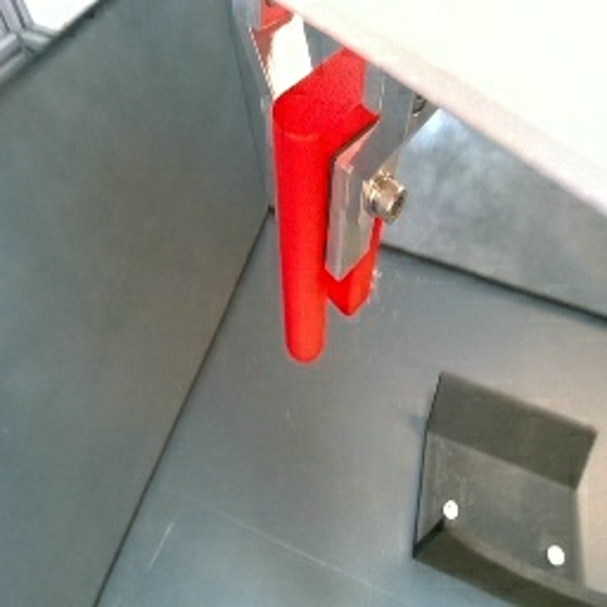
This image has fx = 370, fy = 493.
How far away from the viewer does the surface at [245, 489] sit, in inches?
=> 11.8 inches.
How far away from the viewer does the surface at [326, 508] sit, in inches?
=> 11.6 inches.
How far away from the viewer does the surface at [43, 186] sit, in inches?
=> 10.5 inches.
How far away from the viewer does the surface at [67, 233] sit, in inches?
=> 10.8 inches.
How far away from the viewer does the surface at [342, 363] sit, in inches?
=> 13.9 inches.
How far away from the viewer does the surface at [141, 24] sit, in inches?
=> 13.3 inches.
